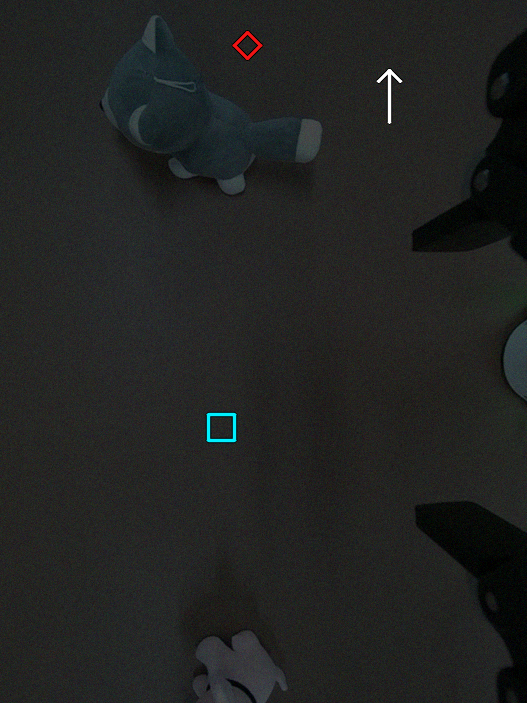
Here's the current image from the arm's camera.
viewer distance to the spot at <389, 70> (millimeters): 671
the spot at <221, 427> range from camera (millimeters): 638
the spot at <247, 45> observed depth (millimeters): 627
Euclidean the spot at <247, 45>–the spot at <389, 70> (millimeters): 229
